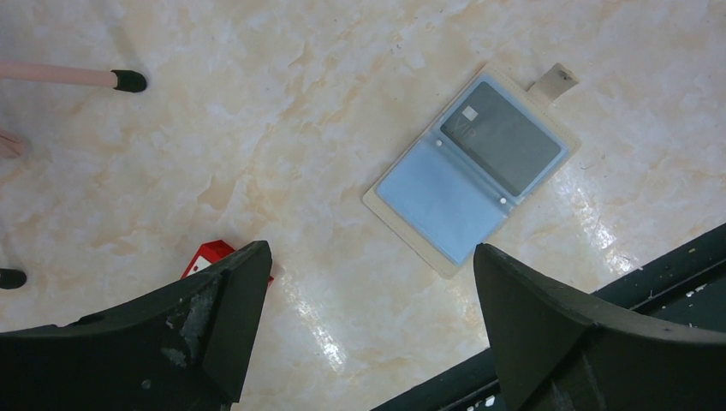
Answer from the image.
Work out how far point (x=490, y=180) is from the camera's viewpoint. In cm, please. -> The camera is 30.6 cm from point (x=490, y=180).
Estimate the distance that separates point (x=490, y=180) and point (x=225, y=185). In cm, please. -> approx 23.7 cm
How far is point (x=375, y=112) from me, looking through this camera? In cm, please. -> Looks like 32.4 cm.
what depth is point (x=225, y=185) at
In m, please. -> Roughly 0.344 m.
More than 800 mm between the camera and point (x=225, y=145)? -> no
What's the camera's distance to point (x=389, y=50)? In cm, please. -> Around 32.1 cm.
